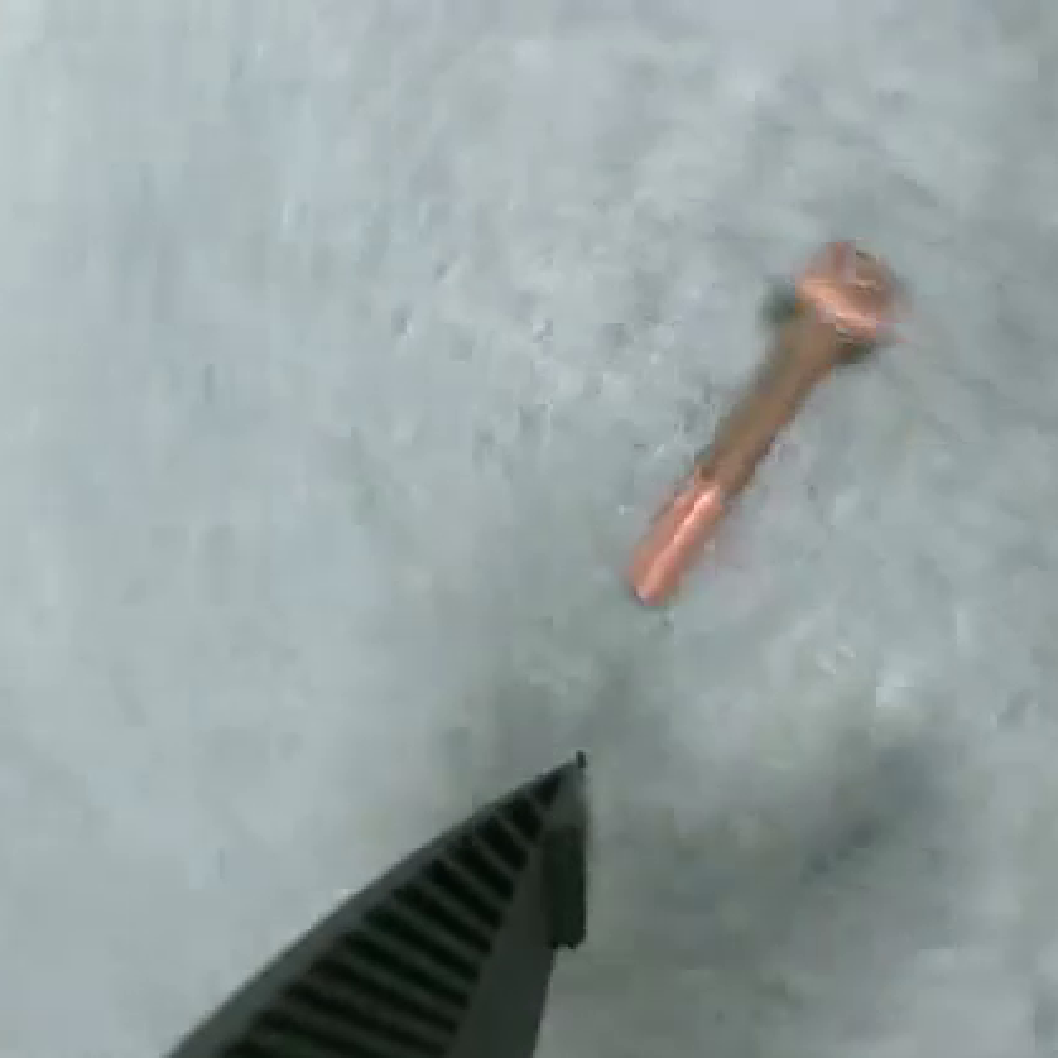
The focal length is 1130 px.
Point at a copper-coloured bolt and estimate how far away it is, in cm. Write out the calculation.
Pixel: (748, 443)
Edge pixels: (636, 546), (878, 258)
Size in pixels = √((878 − 636)² + (546 − 258)²) = 376 px
Real size ≈ 7.0 cm
Distance from the camera = focal length × real size / size in pixels = 1130 × 7.0 / 376 = 21.0 cm
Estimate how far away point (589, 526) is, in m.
0.23
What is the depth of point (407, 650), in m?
0.27
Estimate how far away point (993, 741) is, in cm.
19.0
